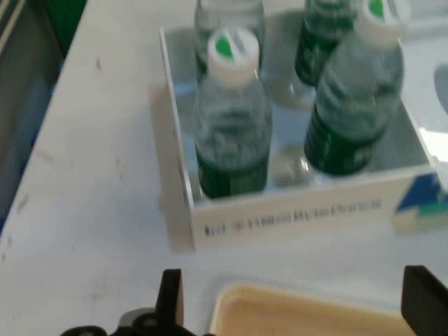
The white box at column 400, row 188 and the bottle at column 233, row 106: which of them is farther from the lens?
white box
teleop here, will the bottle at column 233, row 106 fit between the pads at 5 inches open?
Yes
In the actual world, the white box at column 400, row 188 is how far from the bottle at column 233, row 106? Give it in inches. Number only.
6.4
